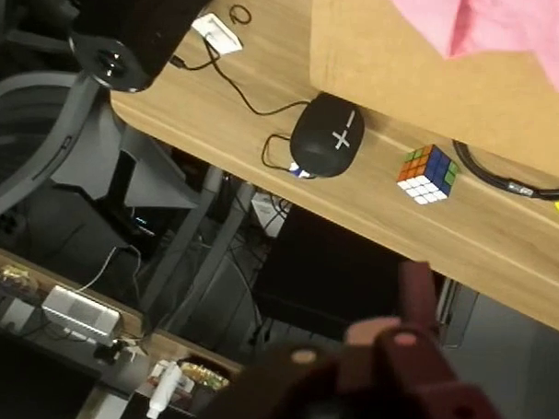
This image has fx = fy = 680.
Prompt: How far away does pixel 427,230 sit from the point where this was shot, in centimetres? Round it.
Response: 118 centimetres.

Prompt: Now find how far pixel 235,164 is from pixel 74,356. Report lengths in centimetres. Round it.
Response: 208 centimetres.

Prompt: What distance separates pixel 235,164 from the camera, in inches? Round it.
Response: 50 inches.

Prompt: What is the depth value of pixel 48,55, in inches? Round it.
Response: 105 inches.

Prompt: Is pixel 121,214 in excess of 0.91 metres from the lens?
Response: Yes.

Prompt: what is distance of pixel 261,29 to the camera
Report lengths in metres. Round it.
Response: 0.92 metres.

